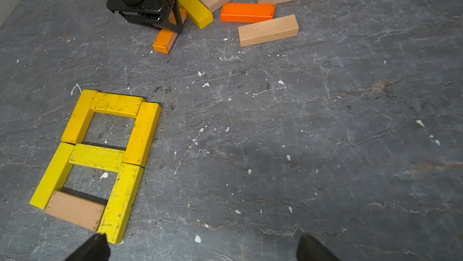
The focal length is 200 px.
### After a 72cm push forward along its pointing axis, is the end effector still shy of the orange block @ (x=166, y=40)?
No

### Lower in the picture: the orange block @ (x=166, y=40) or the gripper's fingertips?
In the picture, the gripper's fingertips appear lower than the orange block @ (x=166, y=40).

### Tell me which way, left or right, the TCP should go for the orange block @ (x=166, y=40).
It's left for the orange block @ (x=166, y=40).

